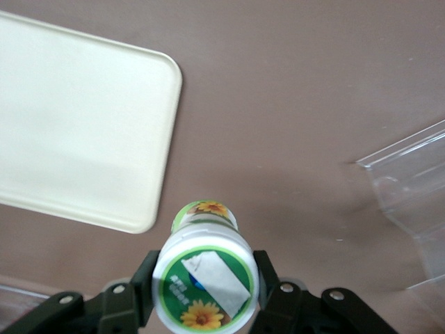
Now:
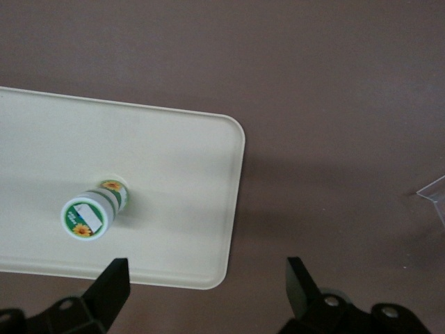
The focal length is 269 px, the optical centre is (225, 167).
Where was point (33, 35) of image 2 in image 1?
out of view
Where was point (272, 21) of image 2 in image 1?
out of view
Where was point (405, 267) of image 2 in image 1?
[339, 240]
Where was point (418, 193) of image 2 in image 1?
[358, 163]
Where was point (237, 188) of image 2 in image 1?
[171, 132]
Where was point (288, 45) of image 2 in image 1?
out of view
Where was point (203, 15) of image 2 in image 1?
out of view
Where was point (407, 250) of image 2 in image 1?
[342, 222]
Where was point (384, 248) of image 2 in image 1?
[319, 217]
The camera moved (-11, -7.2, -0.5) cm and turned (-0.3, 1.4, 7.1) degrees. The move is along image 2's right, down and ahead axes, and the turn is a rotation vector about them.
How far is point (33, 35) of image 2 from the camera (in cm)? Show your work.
Match in image 1: out of view, so can't triangulate
Depth ≈ 33.9 cm
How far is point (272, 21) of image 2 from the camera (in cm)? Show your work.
Match in image 1: out of view, so can't triangulate
Depth ≈ 34.6 cm
